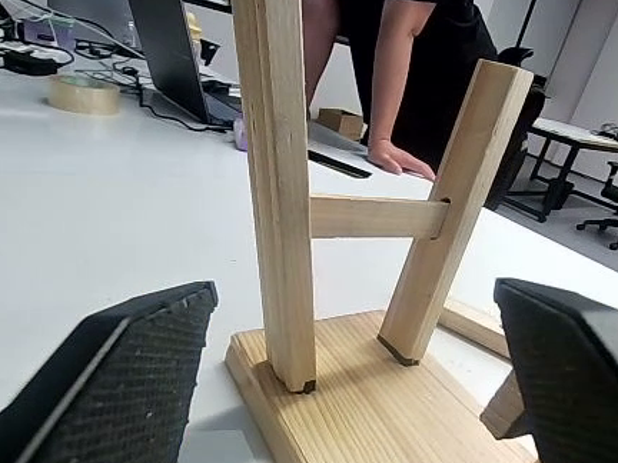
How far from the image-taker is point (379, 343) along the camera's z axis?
0.31 m

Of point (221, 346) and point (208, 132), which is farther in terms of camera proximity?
point (208, 132)

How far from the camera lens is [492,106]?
0.24 metres

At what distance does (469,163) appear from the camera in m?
0.25

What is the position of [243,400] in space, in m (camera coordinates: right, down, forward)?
(-0.040, 0.105, 0.265)

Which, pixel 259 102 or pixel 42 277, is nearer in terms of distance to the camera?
pixel 259 102

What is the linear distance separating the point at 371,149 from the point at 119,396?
0.91 metres

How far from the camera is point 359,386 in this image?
0.26 metres

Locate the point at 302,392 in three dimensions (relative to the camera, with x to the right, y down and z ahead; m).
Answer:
(-0.004, 0.093, 0.246)

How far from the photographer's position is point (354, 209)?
22.1cm

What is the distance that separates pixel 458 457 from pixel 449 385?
6.1 cm

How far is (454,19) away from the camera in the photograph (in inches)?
37.51

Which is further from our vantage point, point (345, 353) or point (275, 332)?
point (345, 353)

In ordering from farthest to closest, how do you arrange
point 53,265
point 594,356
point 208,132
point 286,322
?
point 208,132 > point 53,265 > point 286,322 > point 594,356

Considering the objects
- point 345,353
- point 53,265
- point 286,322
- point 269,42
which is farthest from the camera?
point 53,265

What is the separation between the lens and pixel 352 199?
0.22 meters

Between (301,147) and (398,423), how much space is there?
6.38 inches

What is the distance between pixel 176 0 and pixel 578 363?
0.92 metres

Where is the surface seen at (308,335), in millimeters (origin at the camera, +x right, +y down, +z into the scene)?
(0, 56, 231)

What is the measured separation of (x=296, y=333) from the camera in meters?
0.23

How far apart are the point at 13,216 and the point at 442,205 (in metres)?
0.39

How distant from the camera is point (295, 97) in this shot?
18.5 centimetres

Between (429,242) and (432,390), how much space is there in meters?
0.10
